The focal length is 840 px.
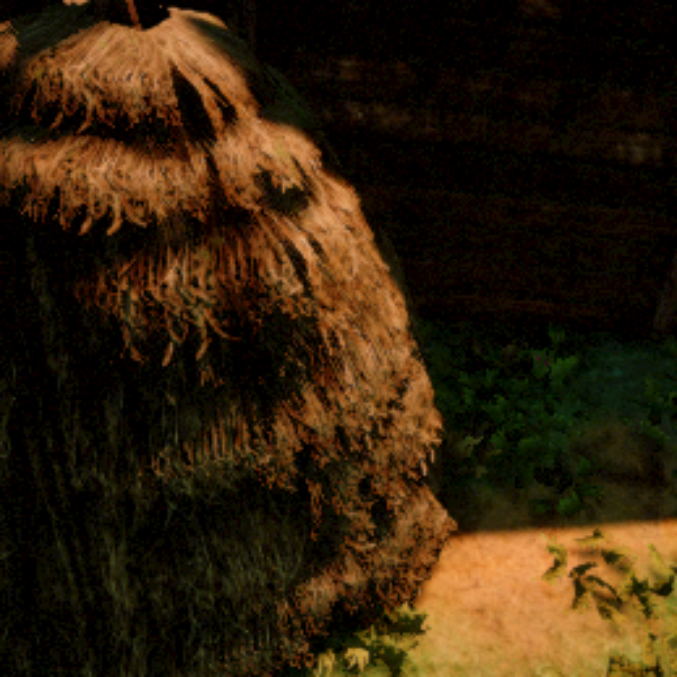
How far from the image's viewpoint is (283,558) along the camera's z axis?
456 cm

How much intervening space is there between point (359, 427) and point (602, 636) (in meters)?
2.50

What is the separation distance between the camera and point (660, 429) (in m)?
7.21

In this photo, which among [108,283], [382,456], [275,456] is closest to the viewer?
[108,283]

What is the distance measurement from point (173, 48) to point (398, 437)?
2.22 meters

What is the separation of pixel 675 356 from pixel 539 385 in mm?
1684

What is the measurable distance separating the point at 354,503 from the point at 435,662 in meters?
1.23

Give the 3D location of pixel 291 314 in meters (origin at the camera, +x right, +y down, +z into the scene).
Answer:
(-0.18, -0.09, 4.09)

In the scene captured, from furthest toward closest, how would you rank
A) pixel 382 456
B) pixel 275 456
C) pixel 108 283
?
1. pixel 382 456
2. pixel 275 456
3. pixel 108 283

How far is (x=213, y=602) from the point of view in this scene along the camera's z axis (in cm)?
453

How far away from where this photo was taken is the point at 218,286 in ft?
13.0

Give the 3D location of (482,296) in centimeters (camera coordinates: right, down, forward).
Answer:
(146, -39, 825)

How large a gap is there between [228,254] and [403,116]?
3.64m

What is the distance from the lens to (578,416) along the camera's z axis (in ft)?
23.4

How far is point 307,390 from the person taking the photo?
4323 mm

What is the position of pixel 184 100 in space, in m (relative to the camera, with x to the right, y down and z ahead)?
(-0.62, -1.02, 4.09)

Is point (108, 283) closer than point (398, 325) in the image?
Yes

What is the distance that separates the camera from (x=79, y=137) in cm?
396

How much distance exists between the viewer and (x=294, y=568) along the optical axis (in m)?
4.61

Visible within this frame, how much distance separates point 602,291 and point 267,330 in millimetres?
4926

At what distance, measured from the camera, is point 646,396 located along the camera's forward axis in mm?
7507
